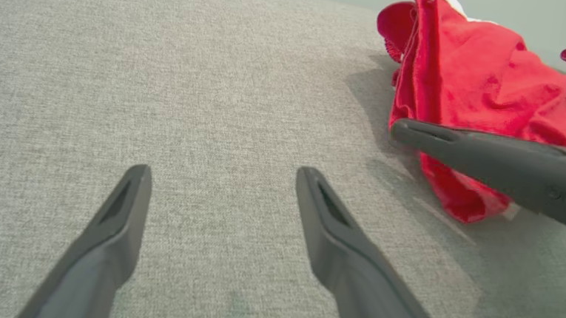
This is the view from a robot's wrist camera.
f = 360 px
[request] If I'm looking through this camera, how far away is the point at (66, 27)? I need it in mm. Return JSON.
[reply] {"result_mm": 211}
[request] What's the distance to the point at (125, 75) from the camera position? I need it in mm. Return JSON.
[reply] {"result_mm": 198}
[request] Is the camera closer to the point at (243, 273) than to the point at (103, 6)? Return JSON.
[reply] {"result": true}
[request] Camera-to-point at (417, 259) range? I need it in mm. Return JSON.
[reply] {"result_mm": 189}
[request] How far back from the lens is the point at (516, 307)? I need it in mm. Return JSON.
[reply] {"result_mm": 194}
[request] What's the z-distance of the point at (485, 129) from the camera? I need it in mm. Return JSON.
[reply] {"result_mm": 237}
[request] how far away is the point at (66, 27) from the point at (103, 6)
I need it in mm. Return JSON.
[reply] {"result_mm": 44}
